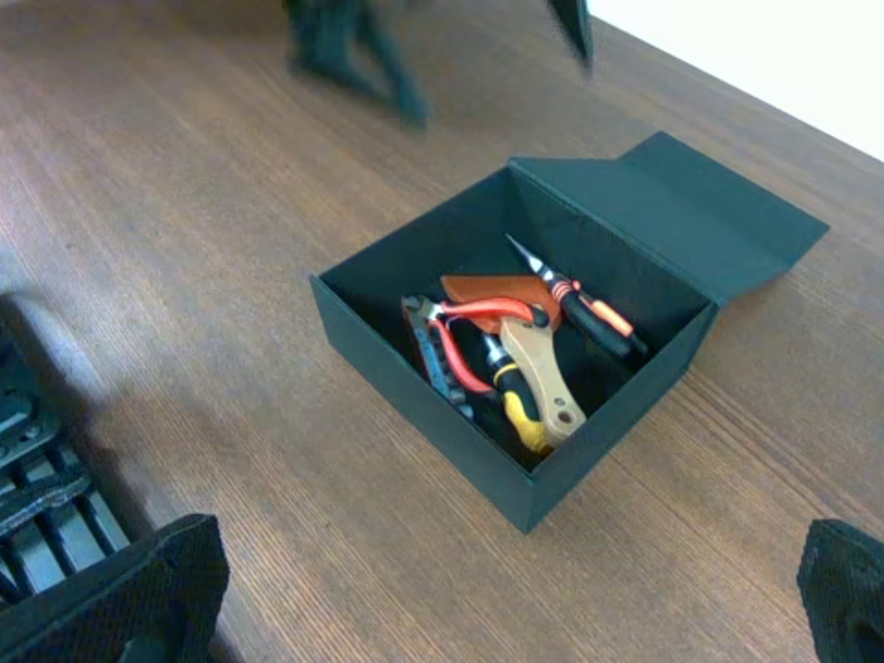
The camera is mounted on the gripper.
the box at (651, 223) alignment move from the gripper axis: Right 10.5 centimeters; down 4.7 centimeters
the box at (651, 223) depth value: 46.4 centimeters
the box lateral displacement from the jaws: Right 10.5 centimeters
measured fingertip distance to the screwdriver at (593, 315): 35.4 centimeters
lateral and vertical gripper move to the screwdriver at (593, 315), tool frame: Right 5.8 centimeters; down 10.3 centimeters
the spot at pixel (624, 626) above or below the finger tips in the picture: Below
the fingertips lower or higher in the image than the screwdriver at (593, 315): Lower
